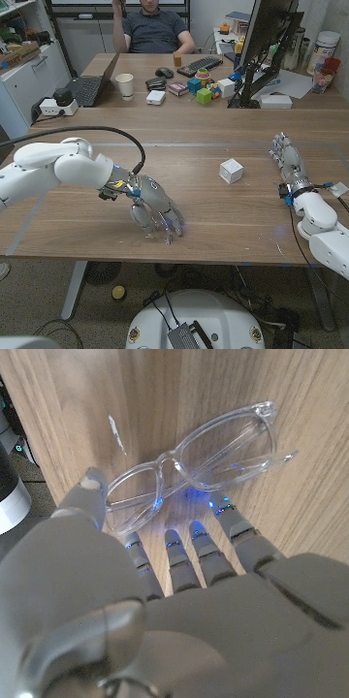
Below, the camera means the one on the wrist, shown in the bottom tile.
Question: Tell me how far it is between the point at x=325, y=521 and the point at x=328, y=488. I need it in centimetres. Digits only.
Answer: 4.2

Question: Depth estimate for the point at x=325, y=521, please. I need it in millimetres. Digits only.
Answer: 246

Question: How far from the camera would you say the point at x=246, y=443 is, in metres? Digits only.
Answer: 0.173

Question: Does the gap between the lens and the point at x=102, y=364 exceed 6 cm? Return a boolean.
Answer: true

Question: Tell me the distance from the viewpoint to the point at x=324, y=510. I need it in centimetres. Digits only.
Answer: 23.5

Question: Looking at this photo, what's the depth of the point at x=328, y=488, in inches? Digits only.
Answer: 8.5

